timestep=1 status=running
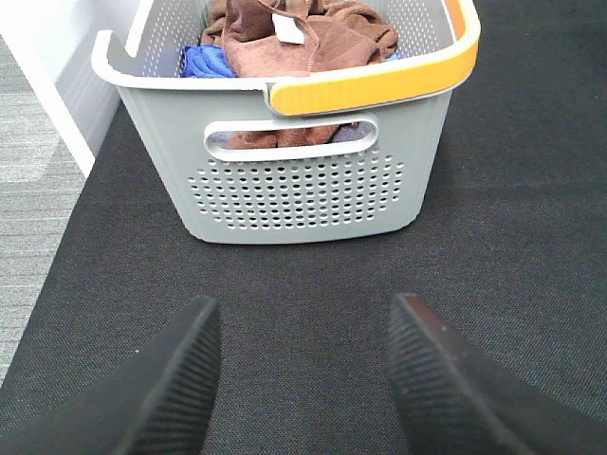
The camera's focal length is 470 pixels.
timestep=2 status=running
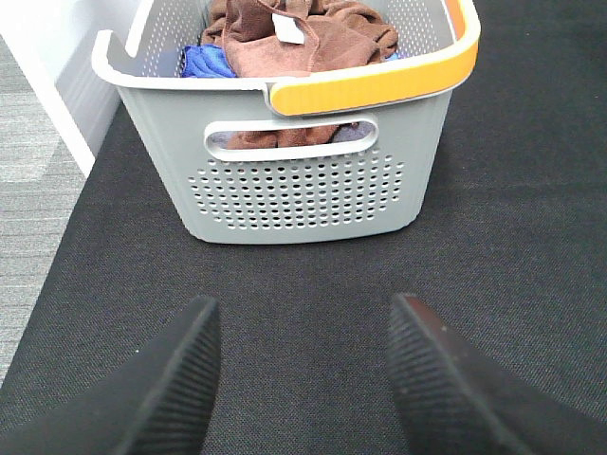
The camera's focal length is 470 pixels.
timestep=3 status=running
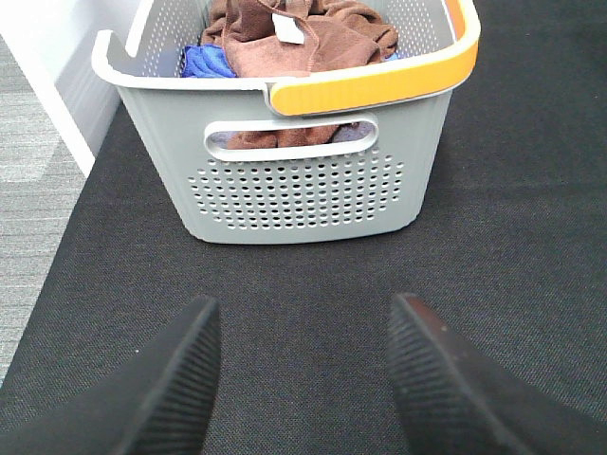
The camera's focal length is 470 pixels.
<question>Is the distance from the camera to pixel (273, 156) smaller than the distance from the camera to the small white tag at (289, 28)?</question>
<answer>yes</answer>
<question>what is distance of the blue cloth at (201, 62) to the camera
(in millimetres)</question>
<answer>500 mm</answer>
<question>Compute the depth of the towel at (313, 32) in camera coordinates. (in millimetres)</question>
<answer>478 mm</answer>
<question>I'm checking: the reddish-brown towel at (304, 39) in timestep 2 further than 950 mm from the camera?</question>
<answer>no</answer>
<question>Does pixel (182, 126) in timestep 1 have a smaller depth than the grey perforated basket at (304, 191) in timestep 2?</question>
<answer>yes</answer>
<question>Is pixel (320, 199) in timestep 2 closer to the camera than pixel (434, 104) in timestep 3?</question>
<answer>no</answer>
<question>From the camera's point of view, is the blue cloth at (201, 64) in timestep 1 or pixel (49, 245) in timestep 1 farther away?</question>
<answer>pixel (49, 245) in timestep 1</answer>
